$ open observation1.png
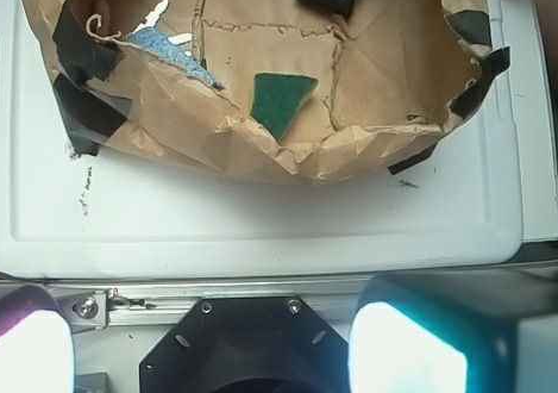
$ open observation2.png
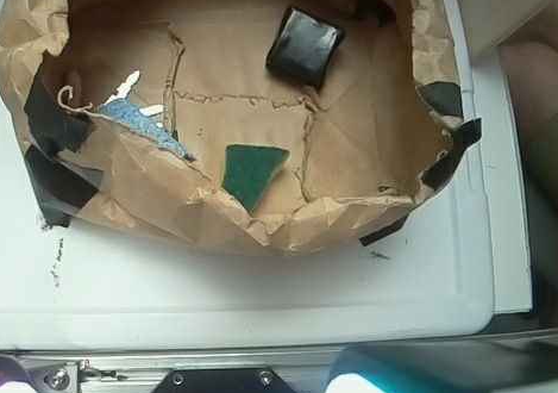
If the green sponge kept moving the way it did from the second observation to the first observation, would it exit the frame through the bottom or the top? the top
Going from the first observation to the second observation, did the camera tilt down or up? up
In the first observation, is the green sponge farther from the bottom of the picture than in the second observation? yes
